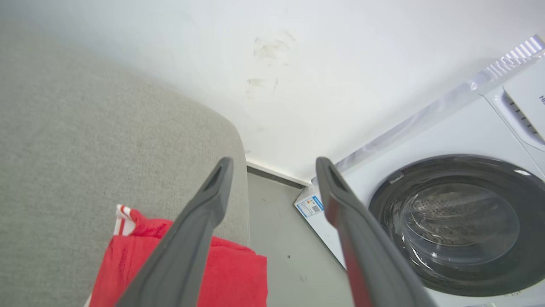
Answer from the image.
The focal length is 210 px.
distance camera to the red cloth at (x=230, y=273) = 0.229 m
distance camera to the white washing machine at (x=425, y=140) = 0.571 m
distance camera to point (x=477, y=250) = 0.575 m
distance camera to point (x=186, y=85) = 0.549 m
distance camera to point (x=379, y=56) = 0.527 m
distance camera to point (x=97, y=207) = 0.195 m
